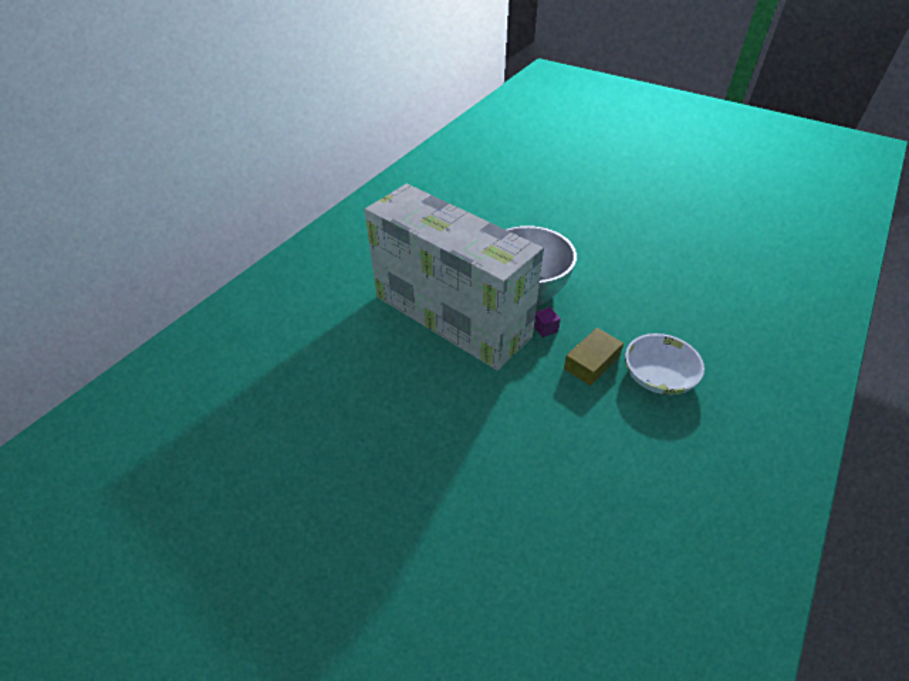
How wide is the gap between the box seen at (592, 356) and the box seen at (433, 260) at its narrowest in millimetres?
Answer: 59 millimeters
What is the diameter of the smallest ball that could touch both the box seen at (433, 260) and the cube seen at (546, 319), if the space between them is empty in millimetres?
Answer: 11 millimeters
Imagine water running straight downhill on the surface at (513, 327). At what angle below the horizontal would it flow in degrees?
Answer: 90 degrees
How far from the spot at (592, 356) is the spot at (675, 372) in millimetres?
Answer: 100 millimeters
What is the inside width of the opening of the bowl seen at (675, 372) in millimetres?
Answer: 82 millimeters
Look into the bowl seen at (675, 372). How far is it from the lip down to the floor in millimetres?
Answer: 19 millimeters
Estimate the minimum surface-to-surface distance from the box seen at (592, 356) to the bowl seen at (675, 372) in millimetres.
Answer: 6 millimeters
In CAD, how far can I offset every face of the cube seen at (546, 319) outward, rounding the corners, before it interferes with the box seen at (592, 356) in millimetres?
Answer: 41 millimeters
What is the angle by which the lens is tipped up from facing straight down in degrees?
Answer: 44 degrees
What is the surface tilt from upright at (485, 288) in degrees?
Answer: 0 degrees
